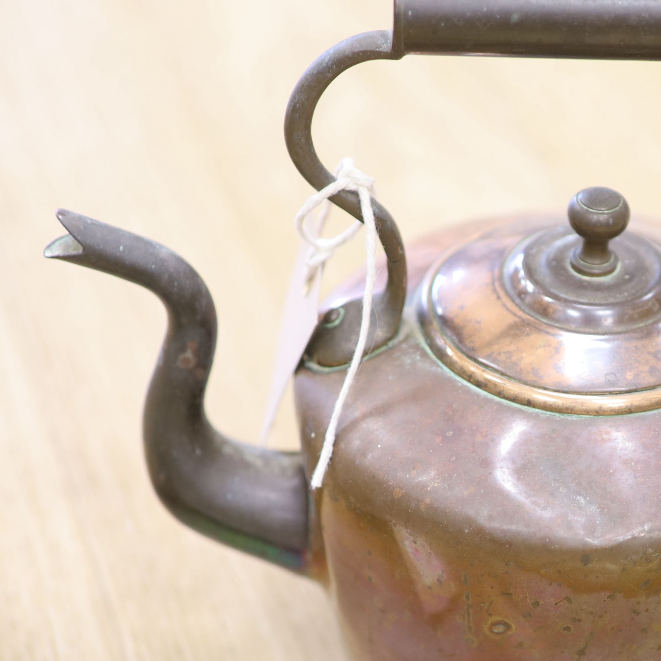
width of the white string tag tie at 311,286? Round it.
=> Approximately 3cm
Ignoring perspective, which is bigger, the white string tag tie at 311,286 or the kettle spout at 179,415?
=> The kettle spout
